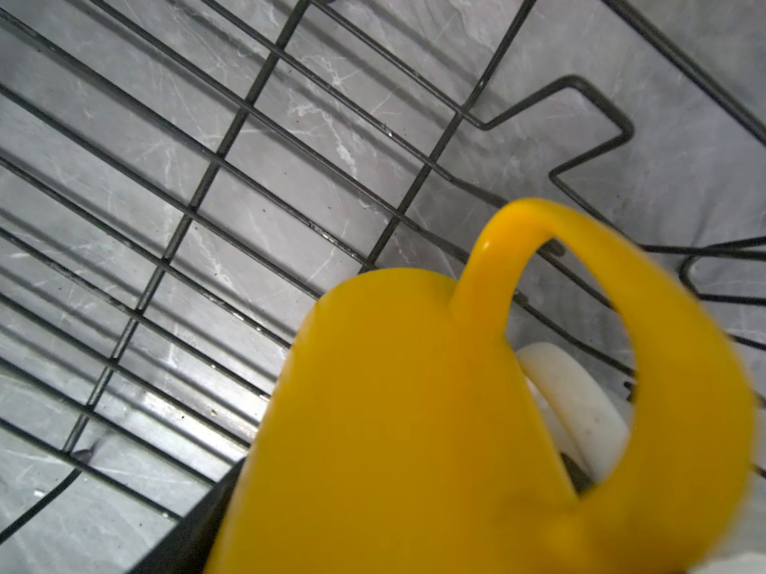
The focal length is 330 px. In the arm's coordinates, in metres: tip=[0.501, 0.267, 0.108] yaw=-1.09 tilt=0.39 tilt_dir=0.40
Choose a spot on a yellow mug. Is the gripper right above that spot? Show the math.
Yellow mug: at (482, 509)
Going straight down, the gripper lands at: (391, 370)
Offset right in the image: about 0.014 m
Offset up in the image: about 0.016 m, ignoring height (the point only appears below the landing spot because of the viewpoint)
Image right, in the arm's axes = (cos(yaw), sin(yaw)) = (cos(-1.09), sin(-1.09)) = (0.462, -0.887)
Image up, in the arm's axes = (-sin(yaw), cos(yaw)) = (0.887, 0.462)
Move = offset right * image right + offset up * image up = 0.014 * (0.462, -0.887) + 0.016 * (0.887, 0.462) = (0.021, -0.005) m
New position = tip + move = (0.501, 0.267) + (0.021, -0.005) = (0.522, 0.262) m
Length of the move = sqrt(0.021^2 + (-0.005)^2) = 0.022 m
Lined up (within 0.02 m)? 0.022 >= 0.02, so no
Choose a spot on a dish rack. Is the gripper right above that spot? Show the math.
Dish rack: at (233, 425)
Going straight down, the gripper lands at: (391, 370)
Offset right in the image: about -0.085 m
Offset up in the image: about -0.028 m
Image right, in the arm's axes = (cos(yaw), sin(yaw)) = (cos(-1.09), sin(-1.09)) = (0.462, -0.887)
Image up, in the arm's axes = (-sin(yaw), cos(yaw)) = (0.887, 0.462)
Move = offset right * image right + offset up * image up = -0.085 * (0.462, -0.887) + (-0.028) * (0.887, 0.462) = (-0.064, 0.062) m
New position = tip + move = (0.501, 0.267) + (-0.064, 0.062) = (0.437, 0.329) m
Length of the move = sqrt((-0.064)^2 + 0.062^2) = 0.089 m
Lined up (within 0.02 m)? 0.089 >= 0.02, so no
